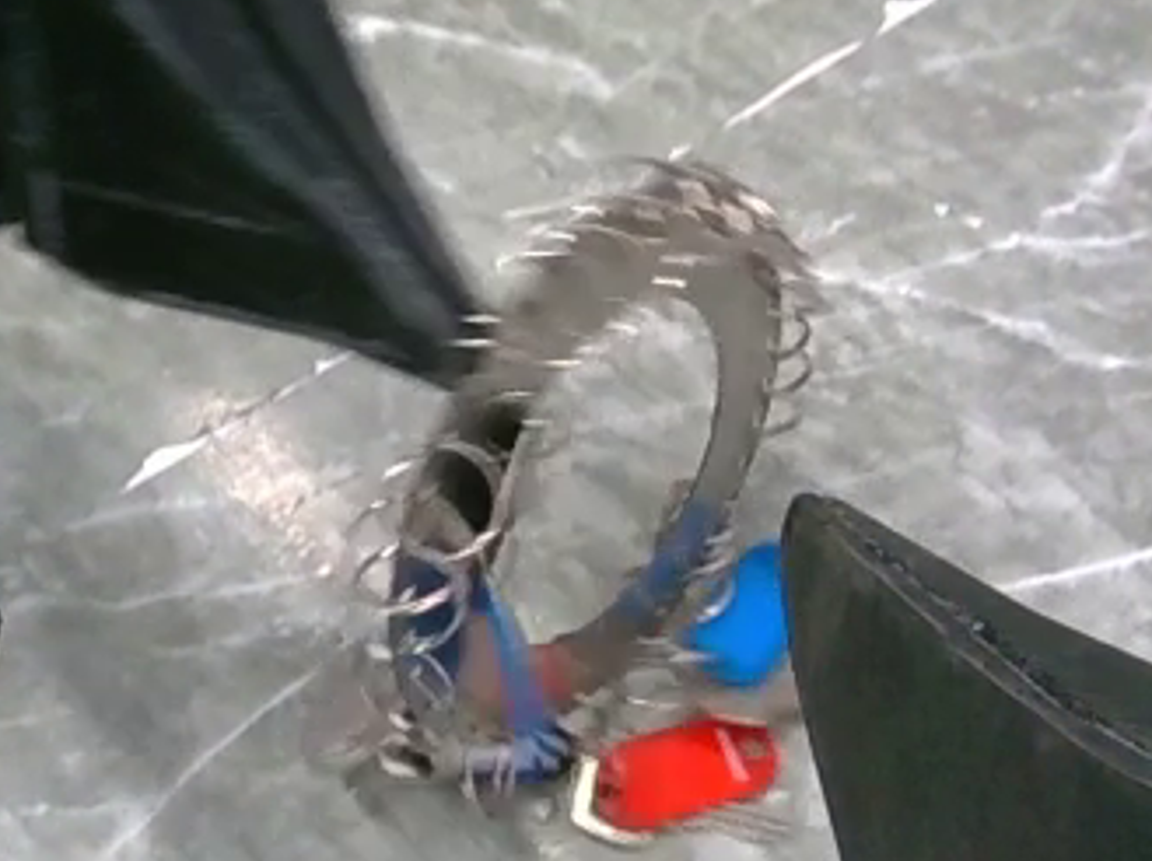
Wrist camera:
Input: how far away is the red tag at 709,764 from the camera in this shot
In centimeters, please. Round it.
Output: 34 centimeters
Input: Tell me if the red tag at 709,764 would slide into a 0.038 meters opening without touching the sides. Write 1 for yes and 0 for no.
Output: 1
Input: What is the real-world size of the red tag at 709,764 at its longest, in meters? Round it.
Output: 0.05 meters
